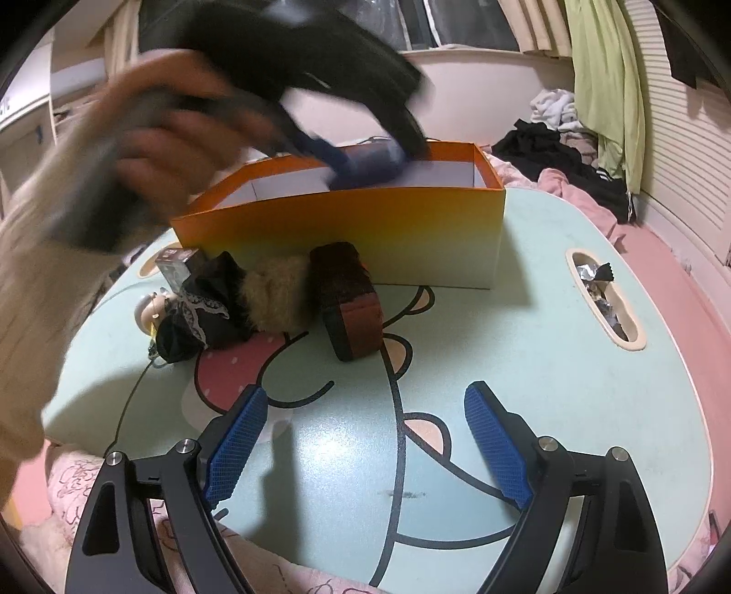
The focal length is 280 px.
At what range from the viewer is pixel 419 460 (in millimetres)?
102

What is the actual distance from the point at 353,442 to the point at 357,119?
1.485 metres

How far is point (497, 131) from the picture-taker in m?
1.050

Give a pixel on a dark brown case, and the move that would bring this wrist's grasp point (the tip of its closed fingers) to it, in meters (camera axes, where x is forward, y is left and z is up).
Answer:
(352, 311), offset (-0.006, 0.006, 0.036)

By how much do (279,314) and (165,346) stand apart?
8.6 centimetres

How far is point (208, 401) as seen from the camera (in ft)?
0.450

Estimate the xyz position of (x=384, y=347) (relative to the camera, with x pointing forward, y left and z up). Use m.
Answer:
(0.151, -0.011, -0.019)

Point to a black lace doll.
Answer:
[201, 311]

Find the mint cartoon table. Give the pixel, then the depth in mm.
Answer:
(525,347), 134 mm

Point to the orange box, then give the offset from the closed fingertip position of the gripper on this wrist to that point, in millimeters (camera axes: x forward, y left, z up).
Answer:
[366, 219], offset (23, 0, 88)

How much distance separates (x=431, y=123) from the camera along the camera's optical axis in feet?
3.680

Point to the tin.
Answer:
(369, 165)

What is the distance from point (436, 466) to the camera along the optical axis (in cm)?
9.9

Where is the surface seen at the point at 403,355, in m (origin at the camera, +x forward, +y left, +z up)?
(0.144, -0.020, -0.023)

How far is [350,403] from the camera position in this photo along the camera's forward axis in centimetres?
12.8

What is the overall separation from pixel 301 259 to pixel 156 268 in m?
0.295

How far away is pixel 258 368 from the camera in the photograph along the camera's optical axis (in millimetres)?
152

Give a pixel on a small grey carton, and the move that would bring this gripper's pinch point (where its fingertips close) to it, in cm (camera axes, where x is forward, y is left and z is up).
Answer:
(176, 270), offset (6.6, 15.7, 7.1)

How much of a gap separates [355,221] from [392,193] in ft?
0.091

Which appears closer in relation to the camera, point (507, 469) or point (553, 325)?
point (507, 469)

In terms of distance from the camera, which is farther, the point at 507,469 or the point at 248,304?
the point at 248,304

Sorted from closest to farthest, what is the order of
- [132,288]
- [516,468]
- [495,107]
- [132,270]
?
[516,468], [132,288], [132,270], [495,107]

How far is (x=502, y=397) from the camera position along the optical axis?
4.57 inches
